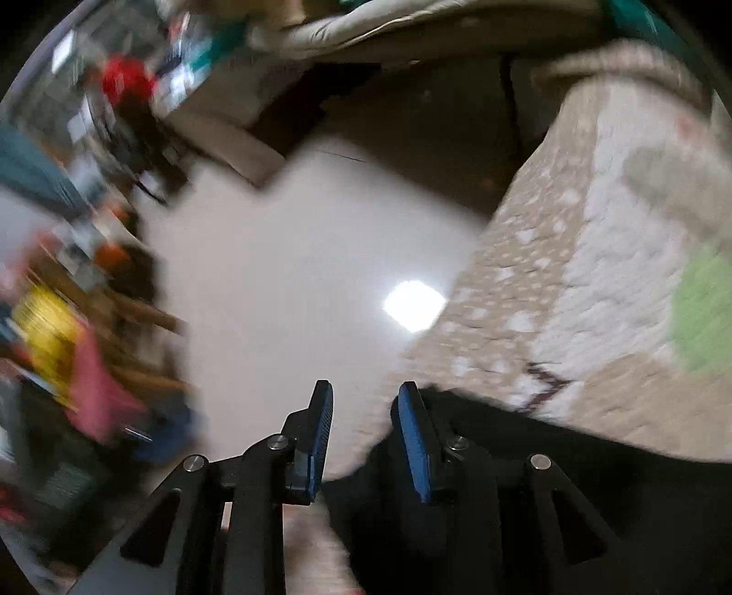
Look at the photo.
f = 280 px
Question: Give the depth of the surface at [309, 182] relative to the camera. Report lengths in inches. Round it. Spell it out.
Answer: Twenty-nine inches.

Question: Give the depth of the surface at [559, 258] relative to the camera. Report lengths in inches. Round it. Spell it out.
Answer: Five inches.

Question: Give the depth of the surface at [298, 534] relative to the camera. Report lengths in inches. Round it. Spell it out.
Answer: Six inches.

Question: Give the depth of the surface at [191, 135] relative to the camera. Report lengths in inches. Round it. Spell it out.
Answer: Twenty-five inches.

